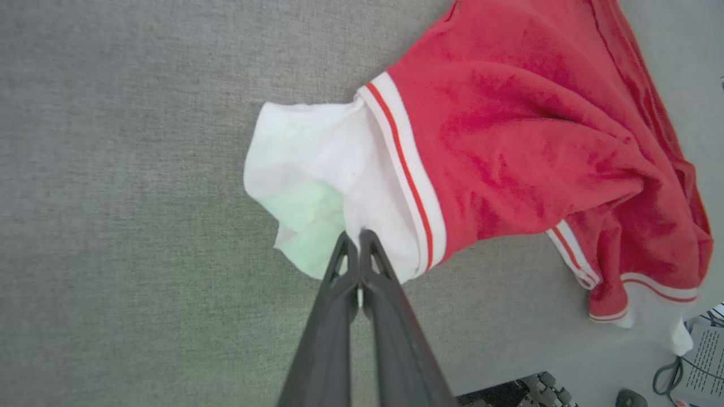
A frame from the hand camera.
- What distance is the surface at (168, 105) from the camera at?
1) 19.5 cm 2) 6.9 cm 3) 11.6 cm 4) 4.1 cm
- 3
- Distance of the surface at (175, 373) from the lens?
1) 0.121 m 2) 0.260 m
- 1
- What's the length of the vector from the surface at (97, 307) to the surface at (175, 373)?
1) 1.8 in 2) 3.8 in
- 1
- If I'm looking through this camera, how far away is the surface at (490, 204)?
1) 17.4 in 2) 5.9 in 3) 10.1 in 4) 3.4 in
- 2
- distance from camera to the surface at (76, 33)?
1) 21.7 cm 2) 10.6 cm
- 2
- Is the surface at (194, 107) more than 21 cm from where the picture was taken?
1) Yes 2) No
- 2
